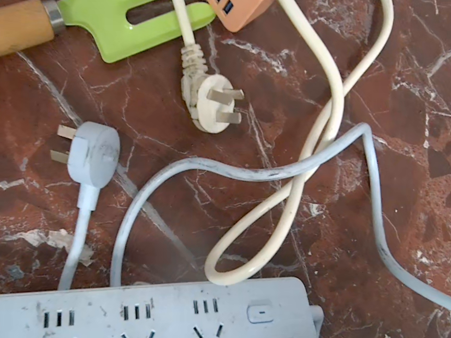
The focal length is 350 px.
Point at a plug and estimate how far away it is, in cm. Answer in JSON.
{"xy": [95, 148], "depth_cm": 20.3}
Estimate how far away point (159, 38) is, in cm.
23.9
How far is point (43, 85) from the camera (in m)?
0.226
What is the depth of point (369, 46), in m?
0.288
